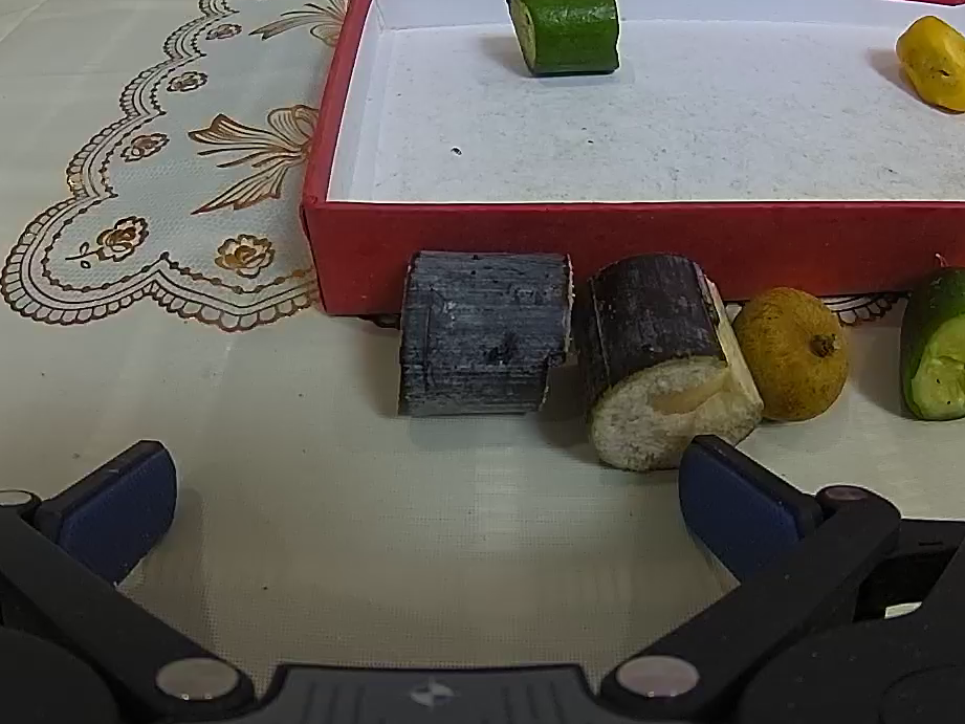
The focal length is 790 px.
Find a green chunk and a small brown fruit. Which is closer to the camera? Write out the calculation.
Green chunk: pixel (567, 24), depth ~ 26.5 cm
Small brown fruit: pixel (793, 346), depth ~ 15.3 cm
Compare the depths: 15.3 < 26.5
Closer to the camera: small brown fruit
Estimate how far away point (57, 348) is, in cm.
19.3
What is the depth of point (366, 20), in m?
0.299
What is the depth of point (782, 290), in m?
0.165
